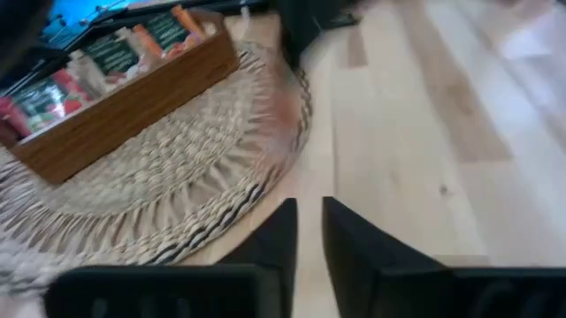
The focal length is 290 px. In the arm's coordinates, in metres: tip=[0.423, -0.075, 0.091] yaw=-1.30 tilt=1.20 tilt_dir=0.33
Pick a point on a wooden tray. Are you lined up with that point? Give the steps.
Wooden tray: at (57, 151)
Spot straight below the gripper: (324, 304)
Gap right in the picture ≈ -0.226 m
Gap up in the picture ≈ 0.131 m
Picture right, in the arm's axes = (cos(yaw), sin(yaw)) = (cos(-1.30), sin(-1.30)) = (0.267, -0.964)
Picture up, in the arm's axes = (-sin(yaw), cos(yaw)) = (0.964, 0.267)
Move = gap right · picture right + gap up · picture up = -0.226 · (0.267, -0.964) + 0.131 · (0.964, 0.267) = (0.066, 0.253) m
Target = tip + move = (0.423, -0.075) + (0.066, 0.253) = (0.489, 0.178) m
Length of the move = √(0.066² + 0.253²) = 0.261 m
Lined up (within 0.02 m)? 0.261 ≥ 0.02, so no
